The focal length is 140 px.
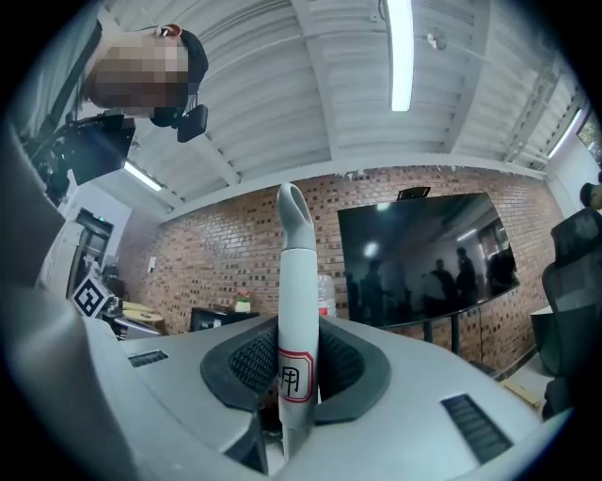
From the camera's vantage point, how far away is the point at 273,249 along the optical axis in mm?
1399

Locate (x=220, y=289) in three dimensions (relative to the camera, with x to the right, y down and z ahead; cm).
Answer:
(-86.5, 56.0, 137.9)

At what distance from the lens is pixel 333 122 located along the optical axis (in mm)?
1267

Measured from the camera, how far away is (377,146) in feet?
5.298

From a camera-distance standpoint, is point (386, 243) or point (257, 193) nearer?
point (386, 243)

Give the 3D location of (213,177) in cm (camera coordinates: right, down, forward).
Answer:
(-148.7, -105.6, 209.4)

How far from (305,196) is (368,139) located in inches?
47.18

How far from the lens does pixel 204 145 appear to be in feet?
4.751

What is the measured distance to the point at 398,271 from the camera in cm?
67.3

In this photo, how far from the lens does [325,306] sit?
0.751 m

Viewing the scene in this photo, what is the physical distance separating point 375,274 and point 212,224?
204.1cm

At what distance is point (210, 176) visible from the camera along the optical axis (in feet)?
6.780

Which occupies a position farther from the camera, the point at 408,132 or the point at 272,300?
the point at 408,132

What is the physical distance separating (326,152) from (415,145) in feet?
4.361

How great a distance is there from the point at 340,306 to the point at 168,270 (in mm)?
2534

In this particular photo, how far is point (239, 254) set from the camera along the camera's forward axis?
149.1 centimetres

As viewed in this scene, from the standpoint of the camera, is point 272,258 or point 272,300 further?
point 272,258

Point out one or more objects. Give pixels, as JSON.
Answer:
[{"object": "handle", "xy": [296, 309]}]
